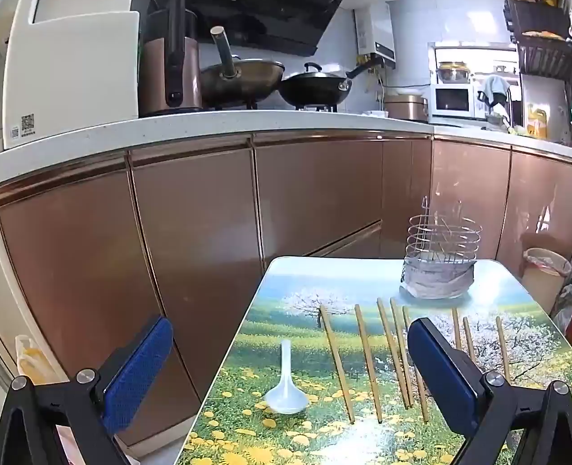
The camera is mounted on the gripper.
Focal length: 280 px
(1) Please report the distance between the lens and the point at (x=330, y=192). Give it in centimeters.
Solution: ~76.3 cm
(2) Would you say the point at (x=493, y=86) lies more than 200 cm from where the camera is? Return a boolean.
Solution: false
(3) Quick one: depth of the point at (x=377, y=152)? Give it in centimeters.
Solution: ~89.1 cm
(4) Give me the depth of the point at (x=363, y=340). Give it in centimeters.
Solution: ~38.4 cm
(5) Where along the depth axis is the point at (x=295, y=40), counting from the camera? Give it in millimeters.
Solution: ~1105 mm
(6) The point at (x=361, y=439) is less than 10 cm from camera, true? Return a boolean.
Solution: false
